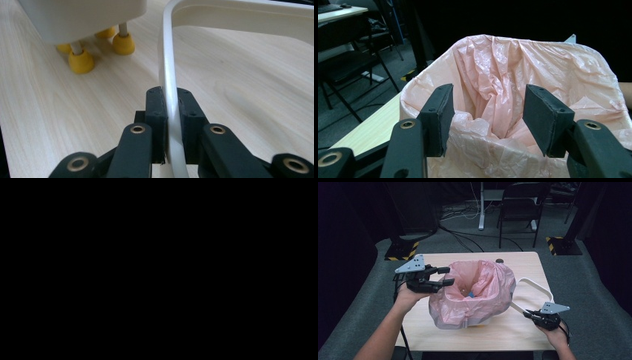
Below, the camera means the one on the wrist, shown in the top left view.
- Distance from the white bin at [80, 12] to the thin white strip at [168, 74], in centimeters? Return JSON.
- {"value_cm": 13.7}
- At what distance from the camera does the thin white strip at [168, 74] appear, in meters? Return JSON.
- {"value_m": 0.097}
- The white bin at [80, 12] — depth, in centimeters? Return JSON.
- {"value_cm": 17.9}
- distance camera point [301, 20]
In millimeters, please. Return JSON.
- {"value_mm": 179}
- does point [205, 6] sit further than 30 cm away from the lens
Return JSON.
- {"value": false}
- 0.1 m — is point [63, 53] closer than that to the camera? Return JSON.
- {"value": false}
